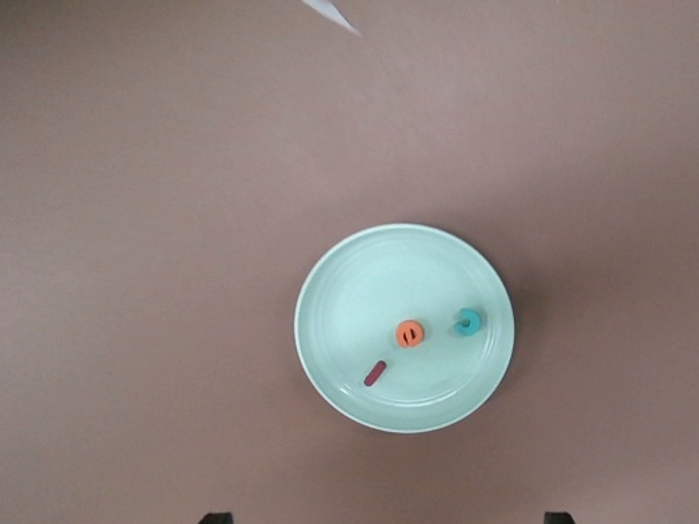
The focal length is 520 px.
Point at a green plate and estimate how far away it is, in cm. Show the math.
Location: (394, 273)
Edges: (294, 328), (513, 328)
Apparent size = 513 - 294 = 219 px
Real size ~ 19.8 cm
Distance from the camera = focal length * real size / apparent size = 520 * 19.8 / 219 = 47.0 cm
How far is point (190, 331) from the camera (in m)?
0.503
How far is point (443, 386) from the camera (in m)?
0.503
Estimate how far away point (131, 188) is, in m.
0.465
